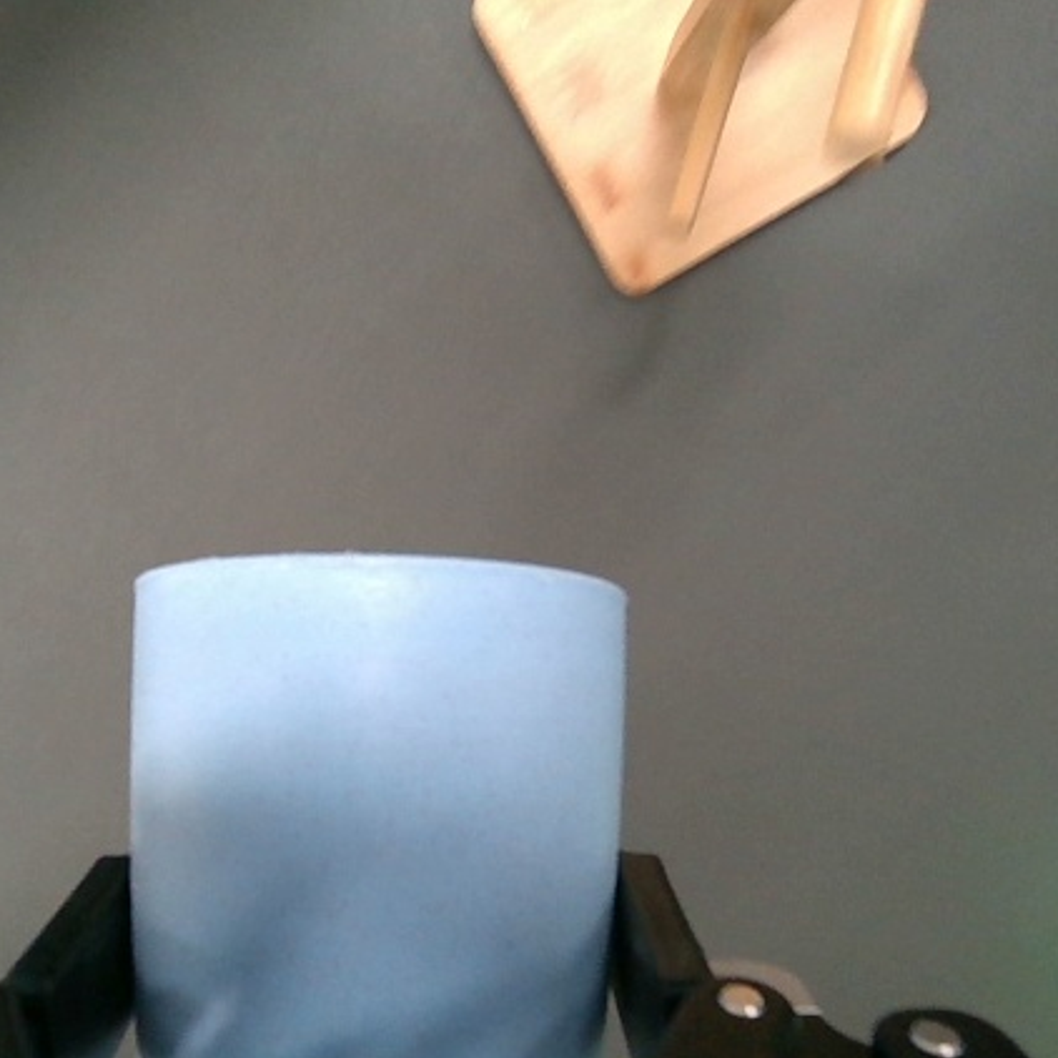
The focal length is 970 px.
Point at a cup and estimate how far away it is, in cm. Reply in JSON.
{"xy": [379, 735], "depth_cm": 10.8}
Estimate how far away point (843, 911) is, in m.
0.567
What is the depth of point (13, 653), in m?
0.570
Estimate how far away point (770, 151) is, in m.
0.469
